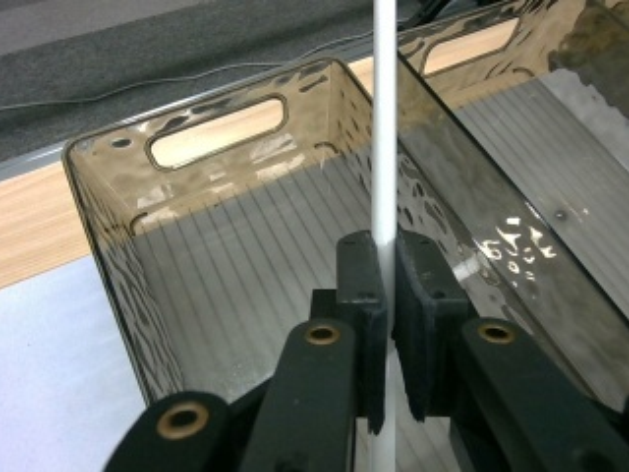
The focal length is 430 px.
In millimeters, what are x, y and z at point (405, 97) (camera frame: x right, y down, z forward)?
(55, -84, 253)

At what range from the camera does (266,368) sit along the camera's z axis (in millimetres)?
237

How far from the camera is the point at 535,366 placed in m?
0.06

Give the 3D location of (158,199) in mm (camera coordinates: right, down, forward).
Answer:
(-98, -23, 277)

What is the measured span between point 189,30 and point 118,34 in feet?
0.67

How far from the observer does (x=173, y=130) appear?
238 mm

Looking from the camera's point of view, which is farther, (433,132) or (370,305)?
(433,132)

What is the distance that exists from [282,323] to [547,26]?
0.939 ft

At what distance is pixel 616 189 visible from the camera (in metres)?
0.29

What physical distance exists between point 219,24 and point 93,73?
1.274 feet

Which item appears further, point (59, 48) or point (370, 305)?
point (59, 48)

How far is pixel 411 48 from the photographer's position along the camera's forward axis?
0.27 meters

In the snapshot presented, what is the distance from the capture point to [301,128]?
0.28m

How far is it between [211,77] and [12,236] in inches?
40.20

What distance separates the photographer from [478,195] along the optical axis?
0.757 feet

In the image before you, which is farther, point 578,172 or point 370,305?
point 578,172

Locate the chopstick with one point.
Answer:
[384,138]

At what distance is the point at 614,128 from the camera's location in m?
0.29
